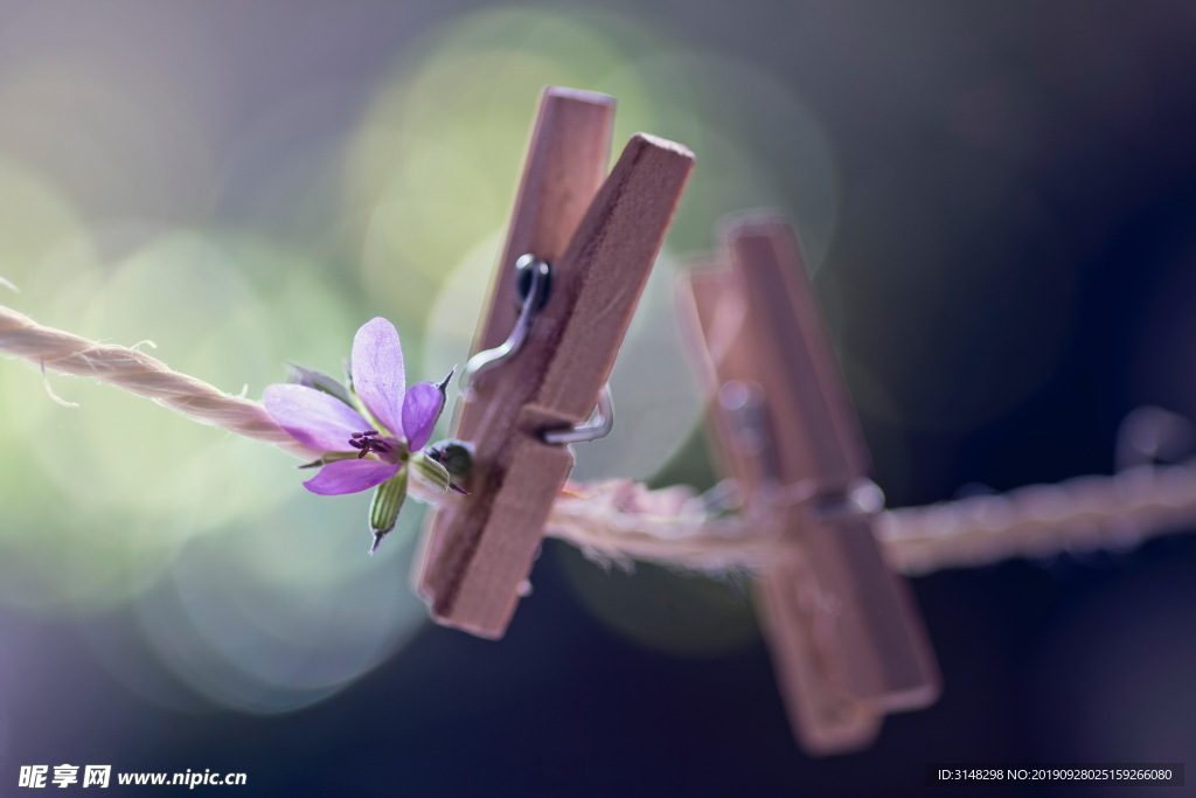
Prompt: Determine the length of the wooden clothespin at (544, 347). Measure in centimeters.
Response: 3.7 centimeters

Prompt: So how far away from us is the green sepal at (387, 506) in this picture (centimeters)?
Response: 7.1 centimeters

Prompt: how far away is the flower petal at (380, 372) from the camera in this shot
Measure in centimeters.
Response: 7.0 centimeters

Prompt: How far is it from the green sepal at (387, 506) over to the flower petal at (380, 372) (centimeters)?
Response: 0.8 centimeters

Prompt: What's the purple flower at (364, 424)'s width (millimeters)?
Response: 12 millimeters

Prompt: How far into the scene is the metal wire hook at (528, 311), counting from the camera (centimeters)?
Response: 7.9 centimeters

